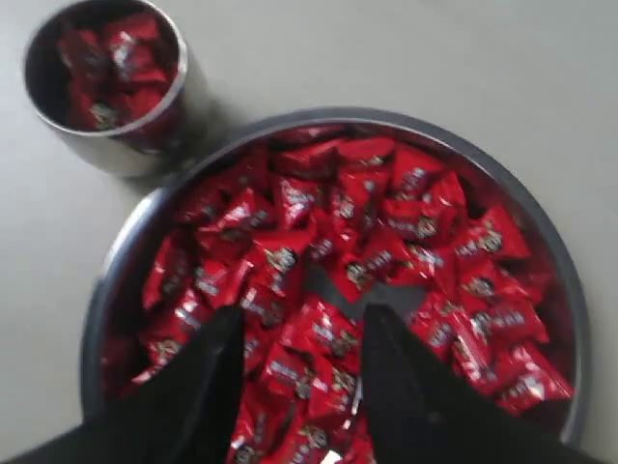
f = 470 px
Question: What is the distance that the fingertips are from the bowl at 114,314? Answer in a sentence.
Answer: From the fingertips, the distance to the bowl at 114,314 comes to 135 mm.

Question: How far should I advance the hand so its fingertips are level with the cup at 138,149? Answer in a sentence.
Answer: The remaining forward travel before the fingers are even with the cup at 138,149 is 103 mm.

Question: hand lined up w/ the cup at 138,149 to within 39 mm? Reply YES or NO.
Answer: NO

